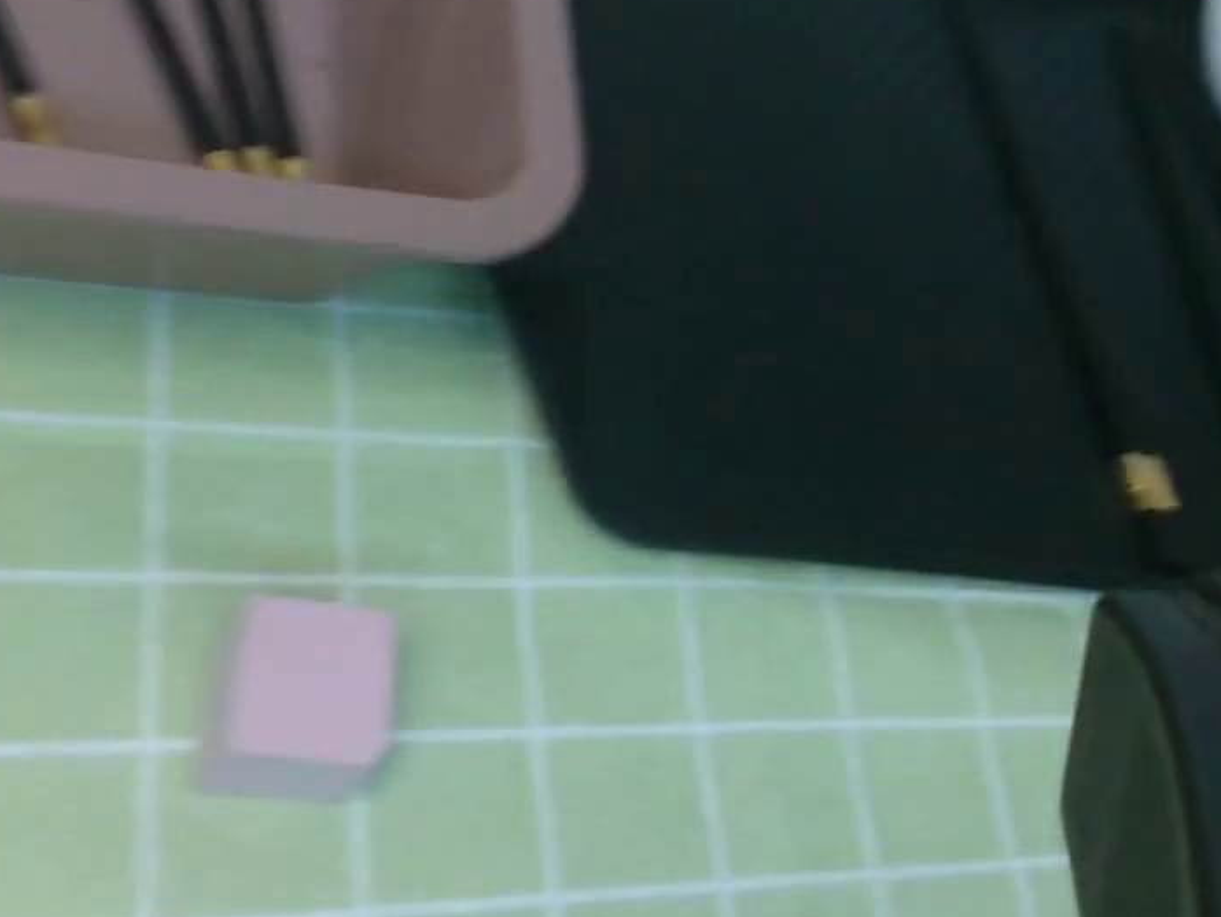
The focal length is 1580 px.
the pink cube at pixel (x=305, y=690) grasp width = 3.8 cm
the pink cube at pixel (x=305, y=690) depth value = 33.9 cm
